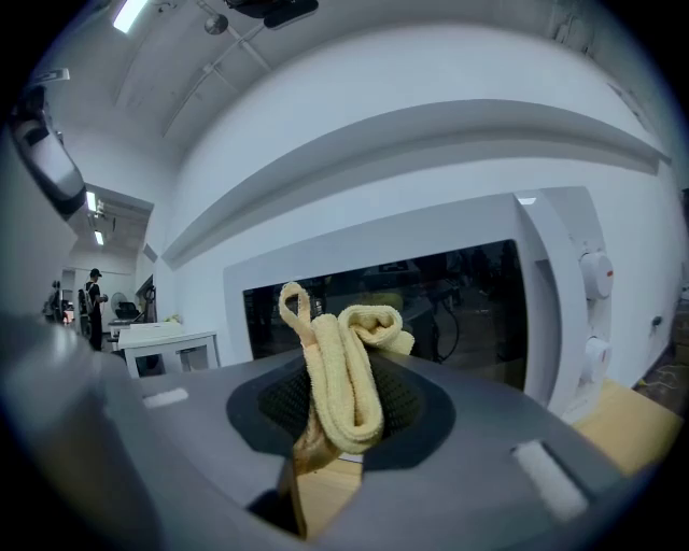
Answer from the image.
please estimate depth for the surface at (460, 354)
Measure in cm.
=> 9.6 cm, roughly.
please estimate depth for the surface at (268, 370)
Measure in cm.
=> 6.5 cm, roughly.
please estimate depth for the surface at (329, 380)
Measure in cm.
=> 7.8 cm, roughly.
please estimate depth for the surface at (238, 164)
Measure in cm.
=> 67.8 cm, roughly.
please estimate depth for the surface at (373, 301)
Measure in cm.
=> 12.1 cm, roughly.
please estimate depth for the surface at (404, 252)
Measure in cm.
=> 11.3 cm, roughly.
